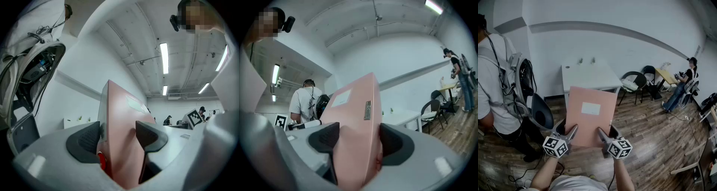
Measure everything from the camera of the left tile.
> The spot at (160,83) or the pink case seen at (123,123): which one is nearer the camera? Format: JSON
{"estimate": "pink case seen at (123,123)"}
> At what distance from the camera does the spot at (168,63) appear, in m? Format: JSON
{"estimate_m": 1.519}
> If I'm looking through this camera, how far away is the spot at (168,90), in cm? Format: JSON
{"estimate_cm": 358.9}
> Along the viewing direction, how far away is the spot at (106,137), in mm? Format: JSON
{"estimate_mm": 63}
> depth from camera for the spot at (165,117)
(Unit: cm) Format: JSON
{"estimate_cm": 374.9}
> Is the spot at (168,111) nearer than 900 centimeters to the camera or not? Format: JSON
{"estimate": true}
